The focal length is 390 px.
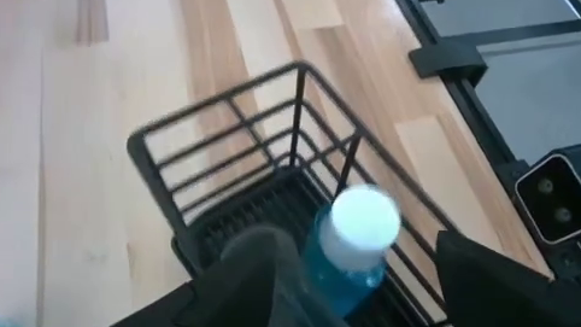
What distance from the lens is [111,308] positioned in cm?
20.2

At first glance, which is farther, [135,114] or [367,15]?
[367,15]

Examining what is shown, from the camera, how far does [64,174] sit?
23.8 cm

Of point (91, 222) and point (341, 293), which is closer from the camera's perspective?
point (341, 293)

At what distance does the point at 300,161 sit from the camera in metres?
0.242

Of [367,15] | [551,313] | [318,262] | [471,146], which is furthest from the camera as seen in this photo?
[367,15]

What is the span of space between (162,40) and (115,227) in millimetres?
146

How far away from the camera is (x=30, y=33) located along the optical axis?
0.293 metres

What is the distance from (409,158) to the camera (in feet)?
0.832

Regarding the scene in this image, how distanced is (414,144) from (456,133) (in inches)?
1.35

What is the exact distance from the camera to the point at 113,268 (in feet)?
0.695

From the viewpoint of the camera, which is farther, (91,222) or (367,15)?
(367,15)

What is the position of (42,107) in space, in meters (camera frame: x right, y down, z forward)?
(-0.156, -0.035, 0.261)

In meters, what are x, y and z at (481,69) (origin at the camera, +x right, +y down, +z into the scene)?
(0.151, -0.074, 0.296)

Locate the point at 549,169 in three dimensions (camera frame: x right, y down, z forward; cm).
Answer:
(14.5, 0.3, 20.5)

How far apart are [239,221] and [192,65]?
0.415 feet

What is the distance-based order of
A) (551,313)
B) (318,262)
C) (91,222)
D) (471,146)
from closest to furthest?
(551,313), (318,262), (91,222), (471,146)

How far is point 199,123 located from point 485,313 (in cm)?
21.6

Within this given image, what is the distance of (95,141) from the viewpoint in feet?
0.821

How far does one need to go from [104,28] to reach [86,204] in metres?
0.143

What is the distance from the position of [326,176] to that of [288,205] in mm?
32

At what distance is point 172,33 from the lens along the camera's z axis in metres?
0.301

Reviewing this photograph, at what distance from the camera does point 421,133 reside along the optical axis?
0.868ft
